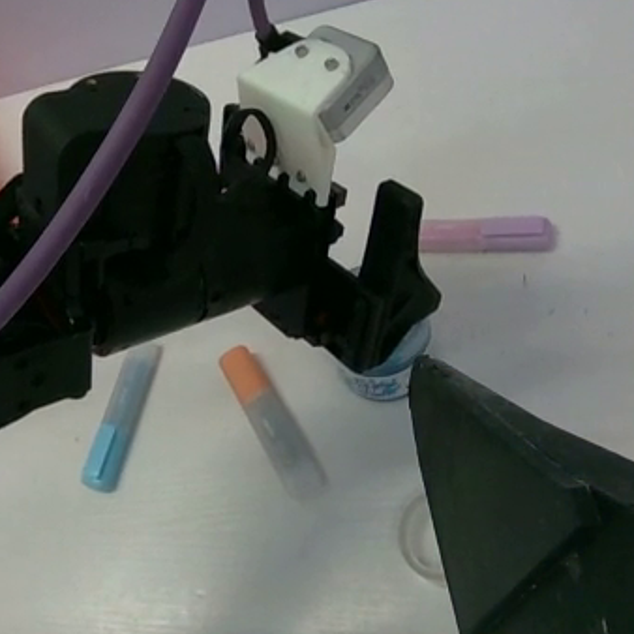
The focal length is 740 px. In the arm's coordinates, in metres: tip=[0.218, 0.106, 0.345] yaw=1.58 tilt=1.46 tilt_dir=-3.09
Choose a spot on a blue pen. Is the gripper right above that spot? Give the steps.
Blue pen: pixel (109, 447)
Spot straight below the gripper: (448, 619)
Gap right in the picture ≈ -0.215 m
Gap up in the picture ≈ 0.123 m
Picture right, in the arm's axes = (cos(yaw), sin(yaw)) = (cos(1.58), sin(1.58)) = (-0.009, 1.000)
Picture up, in the arm's axes = (-sin(yaw), cos(yaw)) = (-1.000, -0.009)
Move = gap right × picture right + gap up × picture up = -0.215 × (-0.009, 1.000) + 0.123 × (-1.000, -0.009) = (-0.121, -0.216) m
New position = tip + move = (0.218, 0.106) + (-0.121, -0.216) = (0.097, -0.110) m
Distance to move = √((-0.121)² + (-0.216)²) = 0.248 m
Lined up (within 0.02 m)? 0.248 ≥ 0.02, so no
